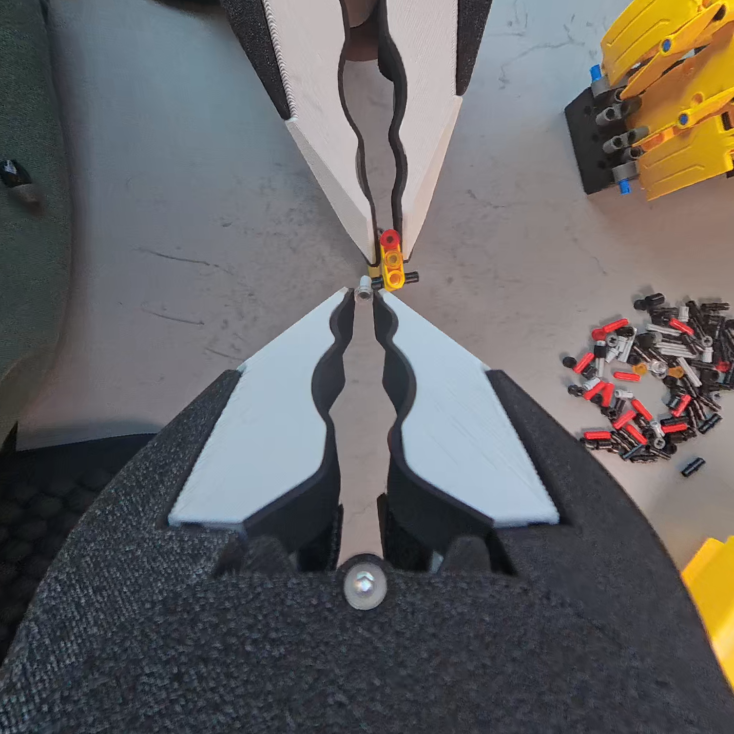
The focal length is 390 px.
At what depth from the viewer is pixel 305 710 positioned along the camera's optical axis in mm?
45

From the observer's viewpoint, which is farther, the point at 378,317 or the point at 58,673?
the point at 378,317

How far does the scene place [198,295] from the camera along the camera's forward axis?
24.2cm

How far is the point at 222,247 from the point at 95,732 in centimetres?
23.3

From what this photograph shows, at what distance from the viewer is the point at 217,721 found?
0.045 meters

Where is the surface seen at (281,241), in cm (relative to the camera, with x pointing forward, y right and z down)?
(23.9, -5.3, -8.1)

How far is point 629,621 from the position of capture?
5.5 centimetres

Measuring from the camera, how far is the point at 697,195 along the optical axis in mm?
244

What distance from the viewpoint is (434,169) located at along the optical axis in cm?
14.5

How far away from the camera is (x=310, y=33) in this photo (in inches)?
4.66

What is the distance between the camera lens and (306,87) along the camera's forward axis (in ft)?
0.413

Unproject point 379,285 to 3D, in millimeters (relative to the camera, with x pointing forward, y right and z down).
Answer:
(170, 6, -38)

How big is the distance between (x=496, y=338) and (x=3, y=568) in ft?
1.065

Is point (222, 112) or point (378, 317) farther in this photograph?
point (222, 112)

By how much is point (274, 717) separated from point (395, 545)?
9.10 inches

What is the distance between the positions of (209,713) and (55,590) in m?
0.030

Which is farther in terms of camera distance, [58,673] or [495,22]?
[495,22]

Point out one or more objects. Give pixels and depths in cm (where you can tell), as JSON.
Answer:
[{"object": "small grey pin", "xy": [363, 289]}, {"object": "yellow model", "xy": [711, 86], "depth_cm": 16.2}, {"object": "beam", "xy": [392, 266], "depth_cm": 15.7}]
